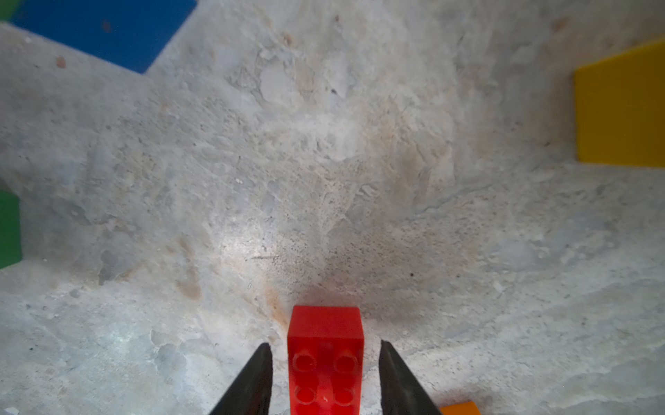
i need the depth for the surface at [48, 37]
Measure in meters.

~0.084m.

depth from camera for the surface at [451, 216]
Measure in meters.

~0.098m.

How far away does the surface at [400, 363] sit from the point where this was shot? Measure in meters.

~0.080m.

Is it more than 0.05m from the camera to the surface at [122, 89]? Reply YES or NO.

YES.

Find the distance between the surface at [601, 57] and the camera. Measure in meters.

~0.081m.

